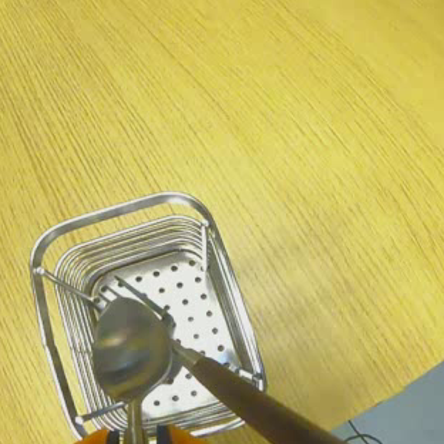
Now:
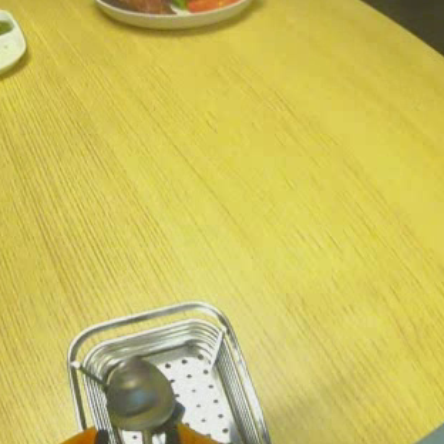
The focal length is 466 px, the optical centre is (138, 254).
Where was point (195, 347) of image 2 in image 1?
[184, 251]
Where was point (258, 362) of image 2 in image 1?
[256, 268]
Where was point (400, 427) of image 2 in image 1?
[416, 343]
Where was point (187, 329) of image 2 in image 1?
[170, 228]
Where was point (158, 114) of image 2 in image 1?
[143, 15]
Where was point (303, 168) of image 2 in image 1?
[301, 63]
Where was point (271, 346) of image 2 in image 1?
[270, 250]
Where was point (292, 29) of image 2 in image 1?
out of view
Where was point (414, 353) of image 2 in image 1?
[430, 261]
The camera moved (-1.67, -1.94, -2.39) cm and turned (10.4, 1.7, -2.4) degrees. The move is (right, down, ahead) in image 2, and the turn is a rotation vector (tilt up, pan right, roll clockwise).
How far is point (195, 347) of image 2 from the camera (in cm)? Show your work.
In image 1: (184, 251)
Lens distortion: too large to triangulate
Depth ≈ 27.6 cm
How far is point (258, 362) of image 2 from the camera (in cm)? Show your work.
In image 1: (256, 268)
Lens distortion: too large to triangulate
Depth ≈ 27.3 cm
